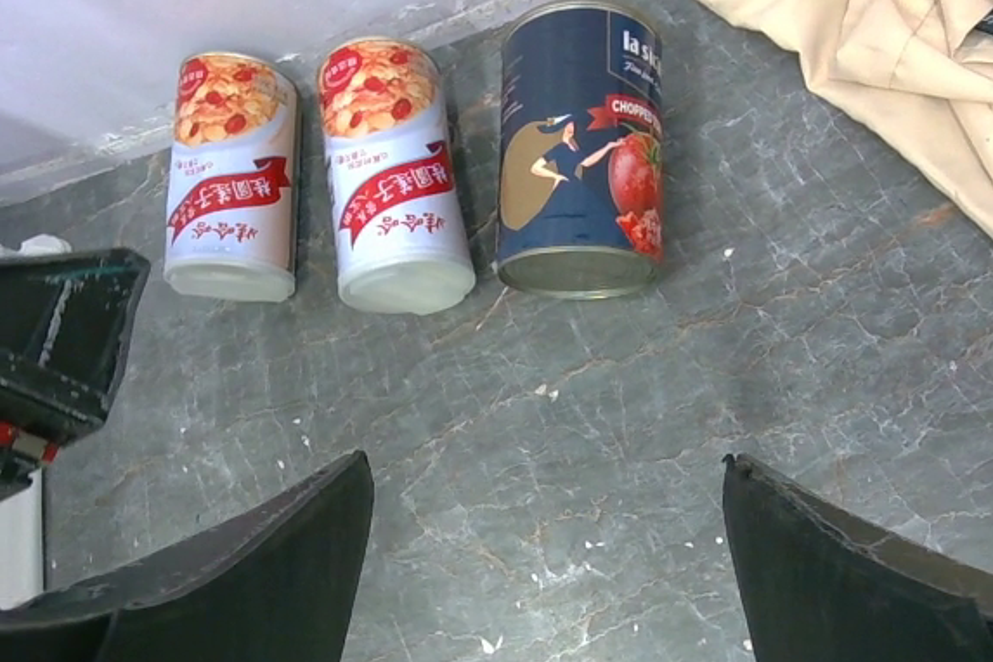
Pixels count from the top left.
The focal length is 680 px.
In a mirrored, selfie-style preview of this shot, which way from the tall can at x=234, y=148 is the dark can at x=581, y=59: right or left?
left
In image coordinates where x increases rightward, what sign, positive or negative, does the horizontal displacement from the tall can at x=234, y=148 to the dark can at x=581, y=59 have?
positive
